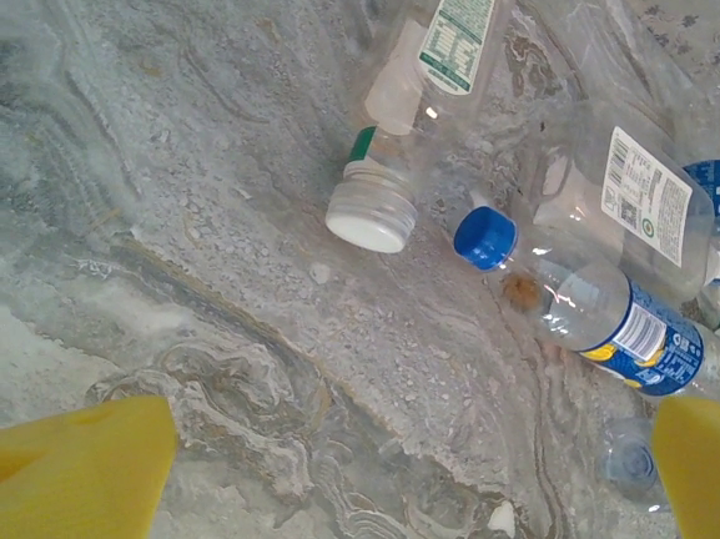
If the image is covered over from the top downward, is the white cap seen at (369, 215) hidden before the white-capped bottle seen at (437, 45)? no
After a quarter turn clockwise of the image, which of the white cap seen at (369, 215) or the blue-capped bottle seen at (572, 298) lies closer to the right edge? the white cap
In a 180-degree rotated copy of this photo, is the gripper to the right of the blue-capped bottle seen at (572, 298)? yes
If a vertical line is drawn on the image halfway between the white-capped bottle seen at (437, 45) and the blue-capped bottle seen at (572, 298), is the white-capped bottle seen at (437, 45) to its right or left? left
